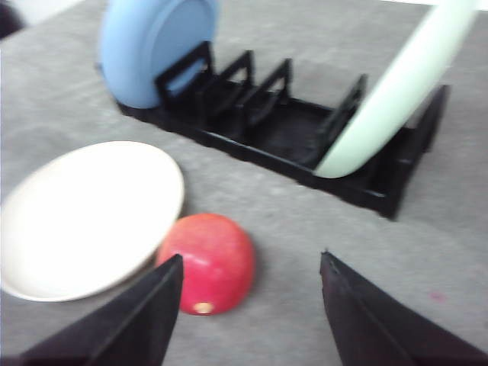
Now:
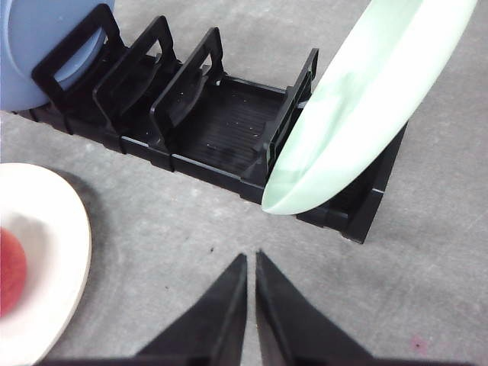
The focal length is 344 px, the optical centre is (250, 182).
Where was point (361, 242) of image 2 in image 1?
[393, 220]
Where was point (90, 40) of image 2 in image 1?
[193, 66]
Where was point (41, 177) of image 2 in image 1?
[148, 153]
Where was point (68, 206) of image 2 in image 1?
[164, 175]
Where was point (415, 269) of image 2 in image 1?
[437, 243]
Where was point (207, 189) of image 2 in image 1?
[269, 174]
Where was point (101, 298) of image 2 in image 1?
hidden
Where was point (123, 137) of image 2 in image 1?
[210, 133]
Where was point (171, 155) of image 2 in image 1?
[246, 146]
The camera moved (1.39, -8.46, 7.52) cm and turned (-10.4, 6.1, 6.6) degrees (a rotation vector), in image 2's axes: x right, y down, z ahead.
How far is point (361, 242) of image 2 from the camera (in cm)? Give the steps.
Match in image 1: (393, 220)
Lens distortion: small
Corrected for the turn = (393, 220) rotated by (10.4, -6.1, -6.6) degrees = (352, 143)
Parallax in y = 143 − 242 = -99 px
Pixels from centre = 143 − 182 = -39 px
Depth = (focal length × move down − pixels from centre × move ahead) / parallax = (344 × (-8.46) − (-39) × 7.52) / (-99) = (-2910.24 − (-293.28)) / (-99) = -2616.96 / (-99) = 26.4 cm
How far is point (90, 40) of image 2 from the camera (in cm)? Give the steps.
Match in image 1: (193, 66)
Lens distortion: small
Corrected for the turn = (193, 66) rotated by (10.4, -6.1, -6.6) degrees = (130, -3)
Parallax in y = -3 − 40 = -43 px
Pixels from centre = -3 − 182 = -185 px
Depth = (focal length × move down − pixels from centre × move ahead) / parallax = (344 × (-8.46) − (-185) × 7.52) / (-43) = (-2910.24 − (-1391.2)) / (-43) = -1519.04 / (-43) = 35.3 cm
